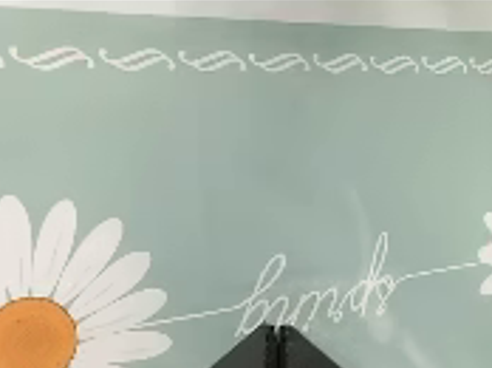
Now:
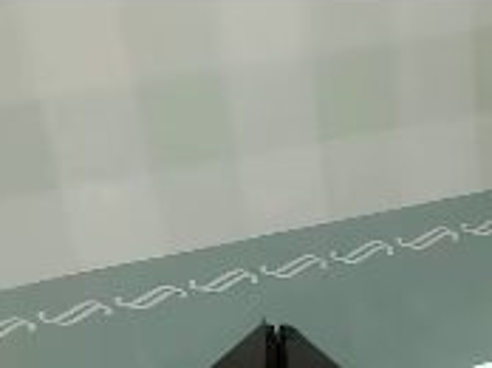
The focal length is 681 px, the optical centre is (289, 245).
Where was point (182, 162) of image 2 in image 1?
out of view
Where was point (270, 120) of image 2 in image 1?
out of view
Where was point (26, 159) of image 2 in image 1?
out of view
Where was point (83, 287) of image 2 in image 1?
out of view
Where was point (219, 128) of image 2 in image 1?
out of view
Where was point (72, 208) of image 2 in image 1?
out of view
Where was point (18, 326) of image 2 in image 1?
out of view
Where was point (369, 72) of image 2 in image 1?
out of view
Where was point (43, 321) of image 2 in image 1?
out of view
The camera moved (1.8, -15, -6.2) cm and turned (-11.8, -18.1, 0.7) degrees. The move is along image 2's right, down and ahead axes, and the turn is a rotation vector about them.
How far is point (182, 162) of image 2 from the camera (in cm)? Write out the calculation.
Same point in image 1: out of view, so can't triangulate
Estimated depth: about 30.8 cm
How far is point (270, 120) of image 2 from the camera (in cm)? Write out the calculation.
Same point in image 1: out of view, so can't triangulate
Estimated depth: about 31.1 cm
